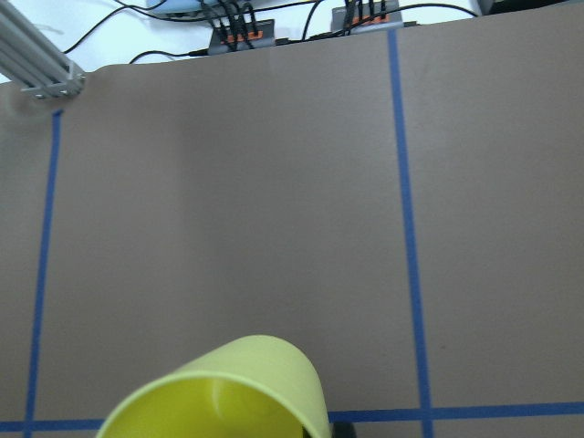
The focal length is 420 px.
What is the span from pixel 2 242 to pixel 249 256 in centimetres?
28.3

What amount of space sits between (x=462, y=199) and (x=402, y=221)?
63mm

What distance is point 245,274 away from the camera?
43.0 centimetres

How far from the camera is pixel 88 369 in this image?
425mm

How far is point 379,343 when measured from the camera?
0.40 metres

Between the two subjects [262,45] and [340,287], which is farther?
[262,45]

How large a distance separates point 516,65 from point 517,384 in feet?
1.06

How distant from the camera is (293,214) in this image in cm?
43.9

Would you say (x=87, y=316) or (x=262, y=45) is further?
(x=262, y=45)

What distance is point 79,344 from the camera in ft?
1.42

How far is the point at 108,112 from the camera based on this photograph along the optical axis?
0.49 metres

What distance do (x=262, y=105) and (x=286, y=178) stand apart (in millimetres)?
92

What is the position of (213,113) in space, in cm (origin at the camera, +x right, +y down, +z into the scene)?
(-8.9, -11.8, 47.8)

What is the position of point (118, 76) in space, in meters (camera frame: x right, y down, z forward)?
(-0.209, -0.170, 0.505)

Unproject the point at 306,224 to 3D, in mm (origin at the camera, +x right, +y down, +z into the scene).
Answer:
(15, 7, 435)

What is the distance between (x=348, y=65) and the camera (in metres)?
0.47

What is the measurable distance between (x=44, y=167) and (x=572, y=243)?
56.7 cm

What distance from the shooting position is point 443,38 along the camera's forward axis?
0.47 metres

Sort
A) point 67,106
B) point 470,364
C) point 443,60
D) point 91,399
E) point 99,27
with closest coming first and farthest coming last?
point 470,364, point 91,399, point 443,60, point 67,106, point 99,27

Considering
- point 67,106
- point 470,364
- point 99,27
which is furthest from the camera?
point 99,27

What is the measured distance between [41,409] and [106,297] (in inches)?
4.92

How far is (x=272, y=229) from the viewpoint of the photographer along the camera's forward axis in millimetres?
438

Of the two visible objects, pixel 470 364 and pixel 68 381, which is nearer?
pixel 470 364
